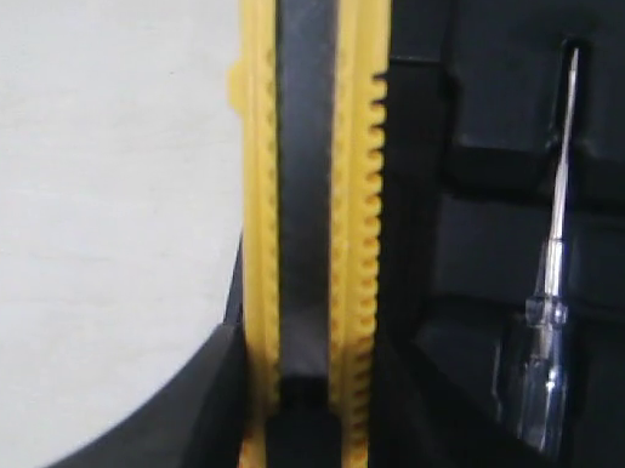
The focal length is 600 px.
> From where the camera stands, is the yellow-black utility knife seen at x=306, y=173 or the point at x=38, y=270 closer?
yellow-black utility knife seen at x=306, y=173
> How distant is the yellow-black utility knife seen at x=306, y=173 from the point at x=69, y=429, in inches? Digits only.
5.6
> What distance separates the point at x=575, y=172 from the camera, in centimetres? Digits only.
15.4
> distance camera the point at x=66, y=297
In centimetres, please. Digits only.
20.1
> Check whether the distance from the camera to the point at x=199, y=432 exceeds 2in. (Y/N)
Y.
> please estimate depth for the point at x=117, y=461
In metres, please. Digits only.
0.068
